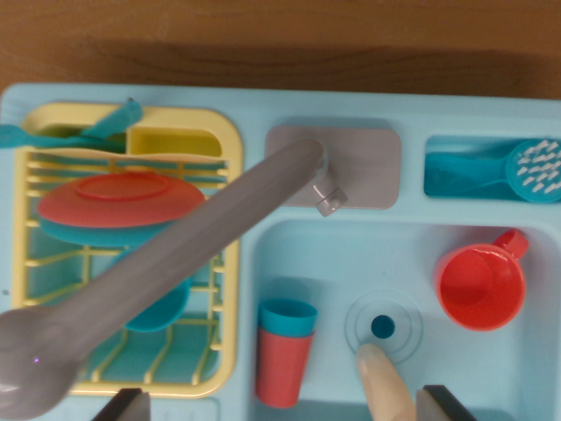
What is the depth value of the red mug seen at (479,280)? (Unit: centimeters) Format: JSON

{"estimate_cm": 40.1}

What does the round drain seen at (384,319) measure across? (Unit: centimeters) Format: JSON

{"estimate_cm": 5.8}

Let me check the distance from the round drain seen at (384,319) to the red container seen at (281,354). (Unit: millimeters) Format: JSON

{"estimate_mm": 89}

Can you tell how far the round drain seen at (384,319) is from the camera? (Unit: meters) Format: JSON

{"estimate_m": 0.411}

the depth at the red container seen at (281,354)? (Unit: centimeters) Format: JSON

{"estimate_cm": 37.3}

